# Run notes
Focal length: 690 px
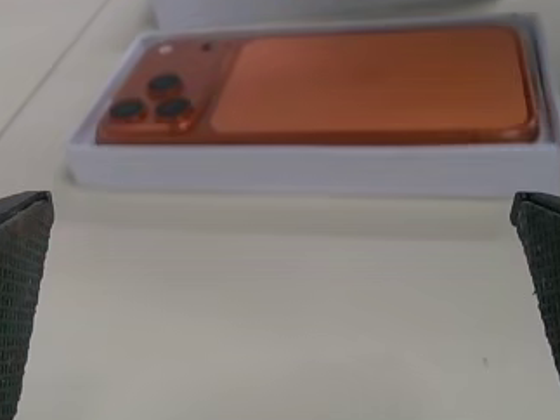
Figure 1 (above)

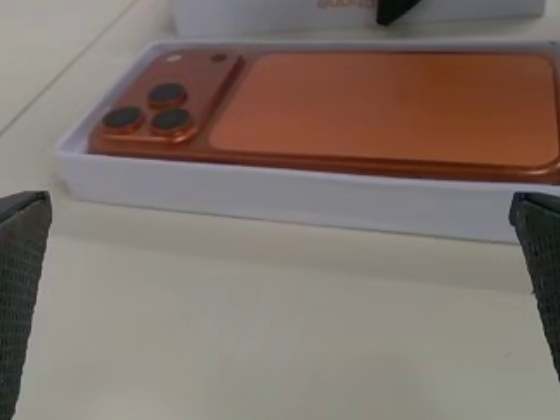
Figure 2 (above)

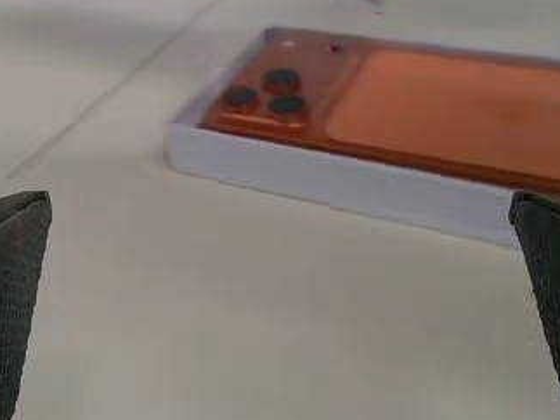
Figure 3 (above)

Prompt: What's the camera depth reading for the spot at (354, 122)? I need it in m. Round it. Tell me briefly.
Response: The camera is 0.24 meters from the spot at (354, 122).

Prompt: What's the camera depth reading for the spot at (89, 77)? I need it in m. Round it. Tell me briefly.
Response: About 0.32 meters.

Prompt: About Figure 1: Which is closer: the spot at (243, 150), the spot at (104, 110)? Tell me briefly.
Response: Closer: the spot at (243, 150)

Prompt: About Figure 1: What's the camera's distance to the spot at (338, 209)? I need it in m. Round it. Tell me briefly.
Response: The spot at (338, 209) sits about 0.24 meters away.

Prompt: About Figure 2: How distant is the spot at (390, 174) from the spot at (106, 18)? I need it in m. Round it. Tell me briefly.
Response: About 0.24 meters, straight-line.

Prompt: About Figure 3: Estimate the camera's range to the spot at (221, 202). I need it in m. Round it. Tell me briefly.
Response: It's about 0.24 meters away.

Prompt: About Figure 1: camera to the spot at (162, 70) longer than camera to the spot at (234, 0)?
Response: nope

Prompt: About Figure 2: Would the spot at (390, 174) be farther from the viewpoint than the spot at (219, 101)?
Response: nope

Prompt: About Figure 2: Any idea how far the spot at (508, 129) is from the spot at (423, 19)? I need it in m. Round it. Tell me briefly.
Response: I get 0.13 meters.

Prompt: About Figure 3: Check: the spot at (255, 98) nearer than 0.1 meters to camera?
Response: nope

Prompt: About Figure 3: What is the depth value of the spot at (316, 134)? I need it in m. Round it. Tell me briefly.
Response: Close to 0.23 meters.

